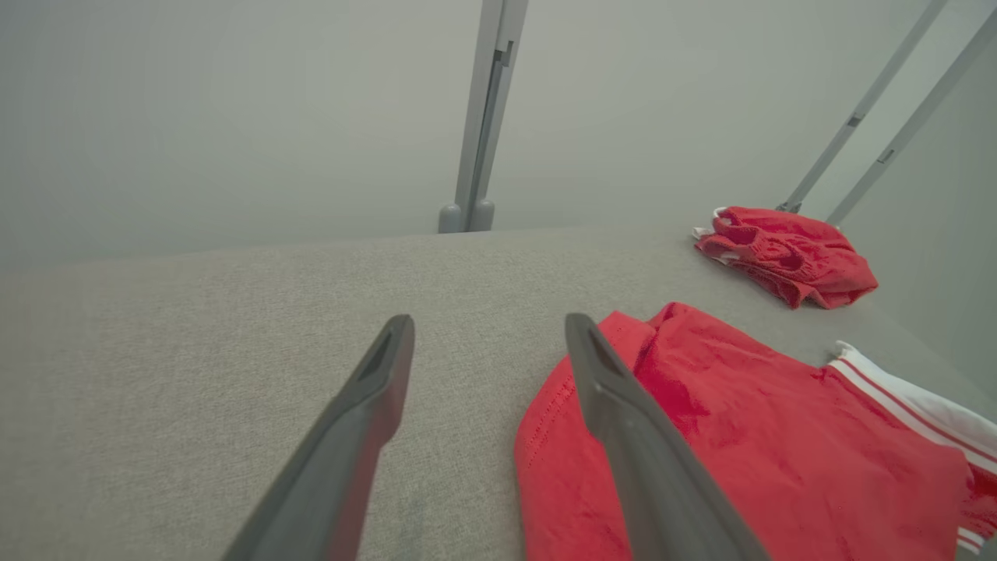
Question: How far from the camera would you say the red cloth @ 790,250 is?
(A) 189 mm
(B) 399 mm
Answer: (B)

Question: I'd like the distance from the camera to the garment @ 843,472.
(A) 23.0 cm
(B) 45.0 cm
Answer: (A)

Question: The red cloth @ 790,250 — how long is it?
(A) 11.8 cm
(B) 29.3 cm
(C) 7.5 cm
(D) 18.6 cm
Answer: (D)

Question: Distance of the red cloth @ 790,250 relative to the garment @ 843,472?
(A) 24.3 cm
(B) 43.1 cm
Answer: (A)

